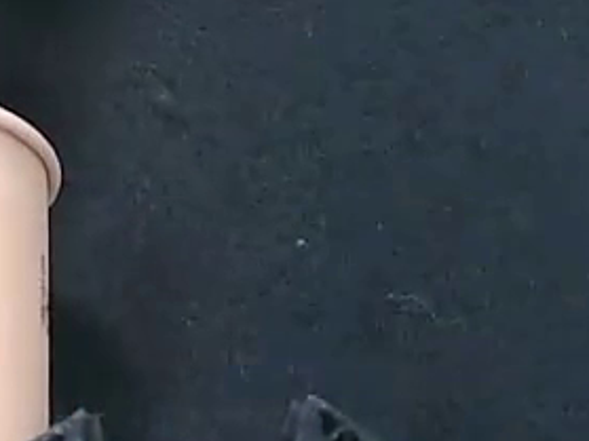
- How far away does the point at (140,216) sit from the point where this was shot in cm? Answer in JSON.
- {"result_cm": 21.7}
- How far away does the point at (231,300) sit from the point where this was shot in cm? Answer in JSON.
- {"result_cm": 21.2}
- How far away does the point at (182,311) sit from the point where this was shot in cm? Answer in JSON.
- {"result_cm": 20.8}
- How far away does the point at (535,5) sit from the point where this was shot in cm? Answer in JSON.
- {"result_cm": 27.5}
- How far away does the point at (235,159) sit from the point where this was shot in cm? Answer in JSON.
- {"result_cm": 23.0}
